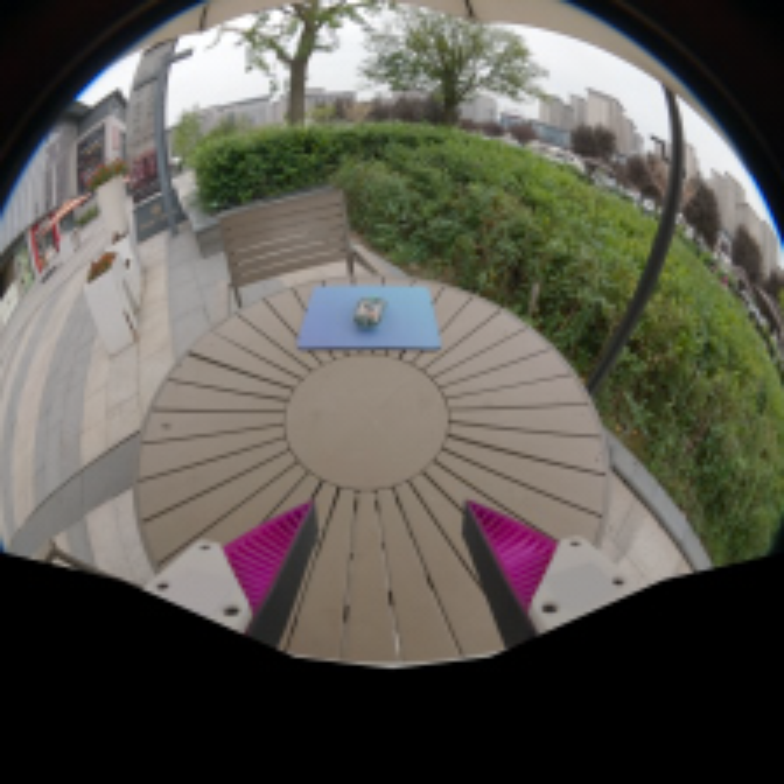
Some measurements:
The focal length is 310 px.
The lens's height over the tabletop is 0.377 m.
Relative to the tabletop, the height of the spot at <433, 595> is 0.000 m.
